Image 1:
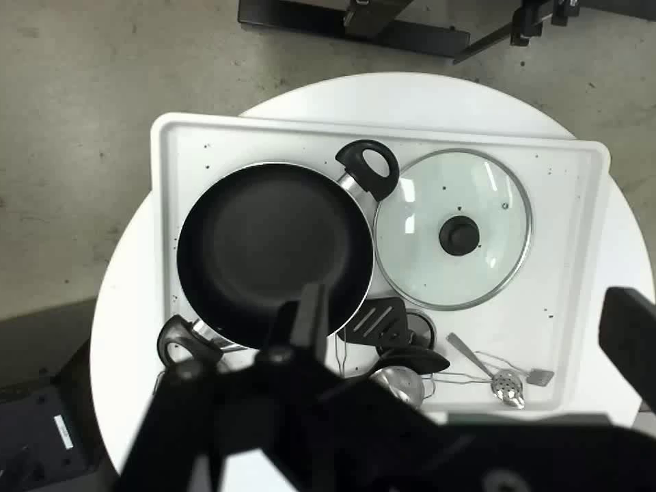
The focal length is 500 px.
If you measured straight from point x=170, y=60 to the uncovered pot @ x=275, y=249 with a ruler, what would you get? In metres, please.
0.931 meters
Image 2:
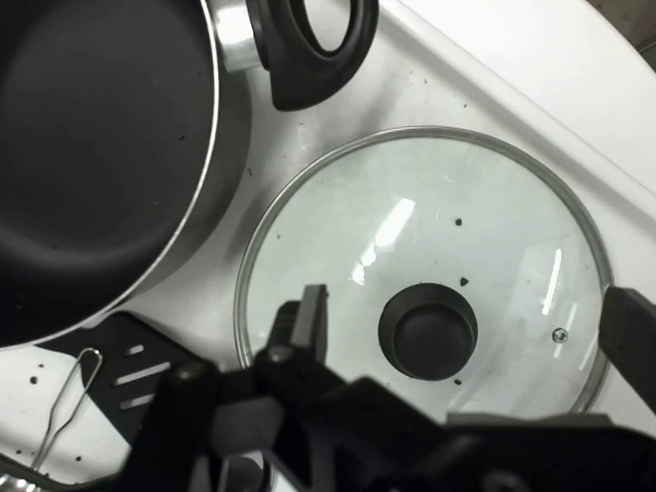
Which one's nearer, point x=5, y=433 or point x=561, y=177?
point x=561, y=177
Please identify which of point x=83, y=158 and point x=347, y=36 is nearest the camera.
point x=347, y=36
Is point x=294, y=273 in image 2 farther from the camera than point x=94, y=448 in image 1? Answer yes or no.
no
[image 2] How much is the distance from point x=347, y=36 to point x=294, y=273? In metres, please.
0.156 meters
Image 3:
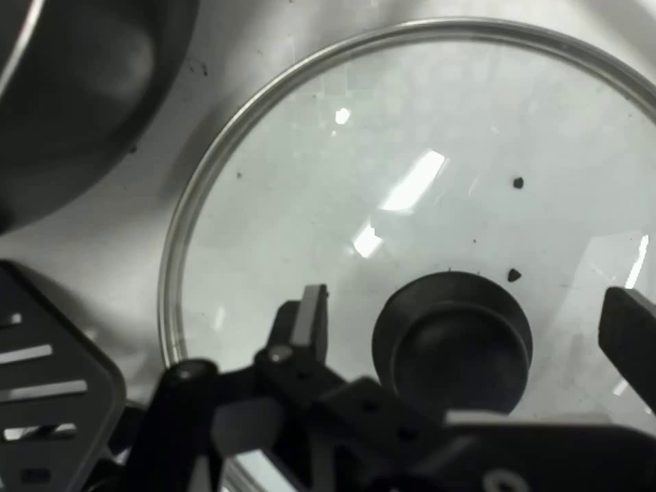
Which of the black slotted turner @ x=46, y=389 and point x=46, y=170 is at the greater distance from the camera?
the black slotted turner @ x=46, y=389
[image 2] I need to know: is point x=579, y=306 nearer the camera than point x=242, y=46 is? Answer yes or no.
no
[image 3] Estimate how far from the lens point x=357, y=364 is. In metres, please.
0.229 meters
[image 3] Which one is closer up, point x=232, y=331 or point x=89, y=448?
point x=89, y=448
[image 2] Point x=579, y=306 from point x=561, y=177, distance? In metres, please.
0.087 meters
